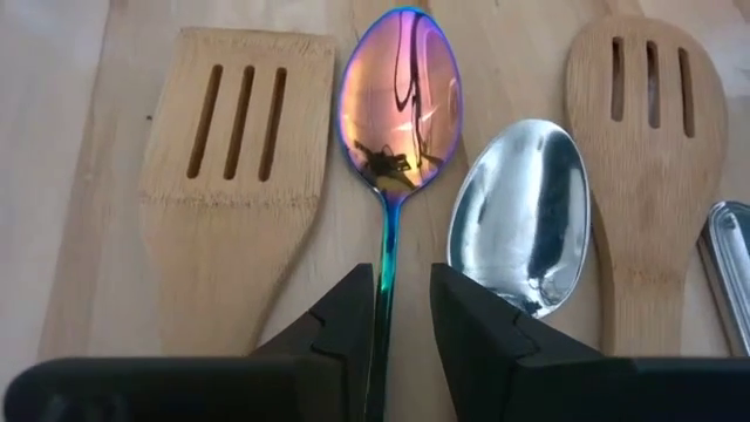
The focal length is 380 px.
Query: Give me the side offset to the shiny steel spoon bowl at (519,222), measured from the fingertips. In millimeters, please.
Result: right by 31
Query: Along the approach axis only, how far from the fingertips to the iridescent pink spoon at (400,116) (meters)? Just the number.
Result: 0.029
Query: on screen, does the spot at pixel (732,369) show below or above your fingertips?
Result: below
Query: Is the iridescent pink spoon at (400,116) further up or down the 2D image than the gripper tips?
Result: up
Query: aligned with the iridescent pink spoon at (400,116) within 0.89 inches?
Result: no
